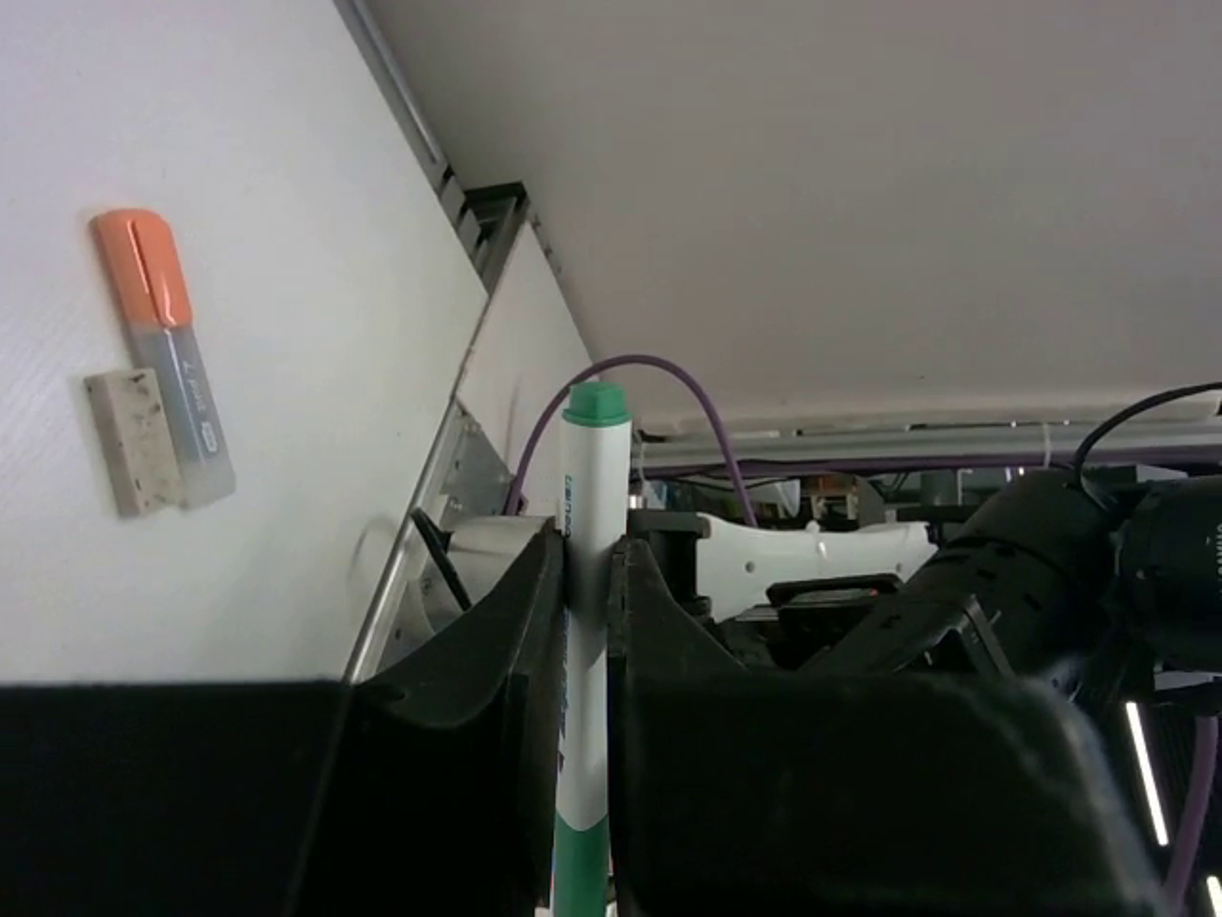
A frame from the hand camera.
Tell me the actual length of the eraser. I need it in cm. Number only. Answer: 5.3
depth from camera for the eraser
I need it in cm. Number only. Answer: 27.6
